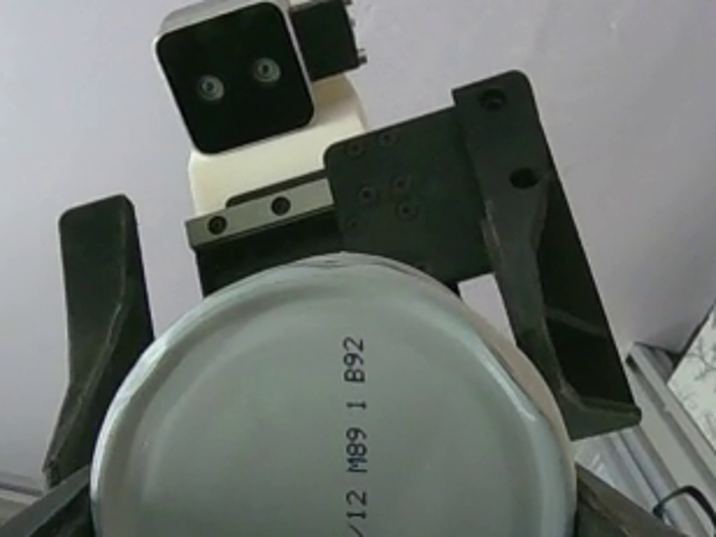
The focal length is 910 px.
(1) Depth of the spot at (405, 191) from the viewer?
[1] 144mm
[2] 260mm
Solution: 2
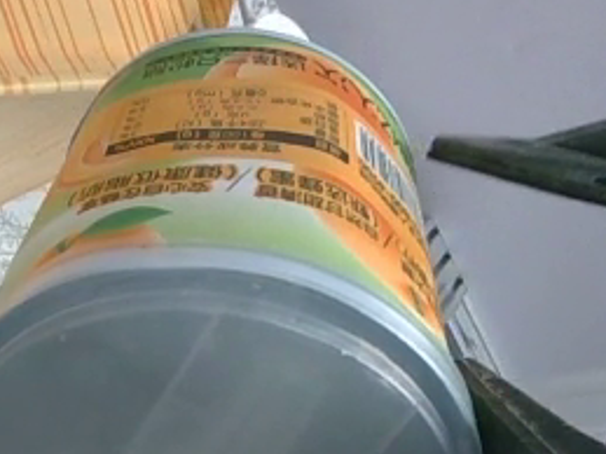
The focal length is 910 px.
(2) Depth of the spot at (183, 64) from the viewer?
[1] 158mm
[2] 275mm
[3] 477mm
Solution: 1
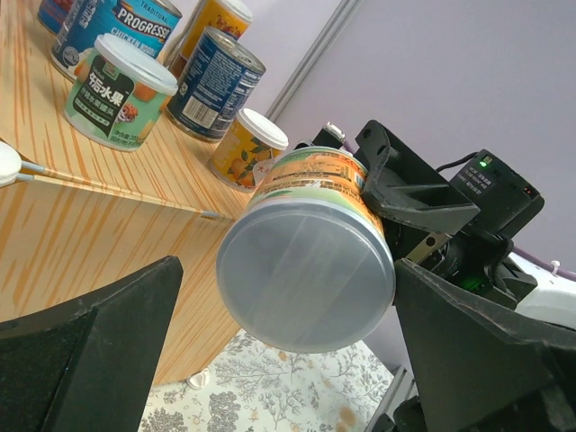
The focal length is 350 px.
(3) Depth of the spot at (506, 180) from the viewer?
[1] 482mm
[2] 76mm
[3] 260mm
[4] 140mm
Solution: 3
